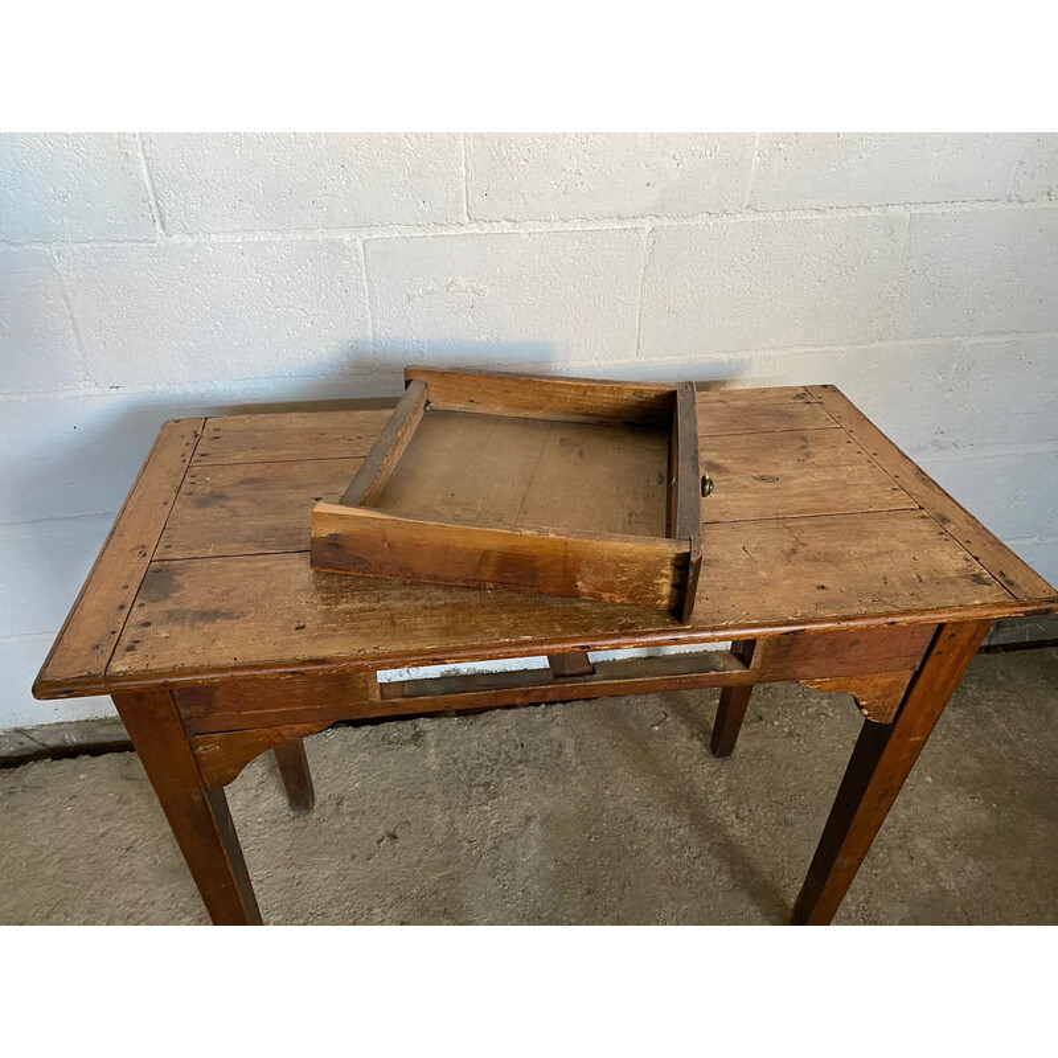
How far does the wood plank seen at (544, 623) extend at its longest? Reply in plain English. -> The maximum extent of the wood plank seen at (544, 623) is roughly 35.5 in.
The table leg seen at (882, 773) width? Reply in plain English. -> Measured across, the table leg seen at (882, 773) comes to 2.7 in.
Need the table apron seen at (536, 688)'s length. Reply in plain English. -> The maximum extent of the table apron seen at (536, 688) is roughly 32.2 in.
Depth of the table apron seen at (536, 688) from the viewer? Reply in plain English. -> From the lens, the table apron seen at (536, 688) is about 43.5 in away.
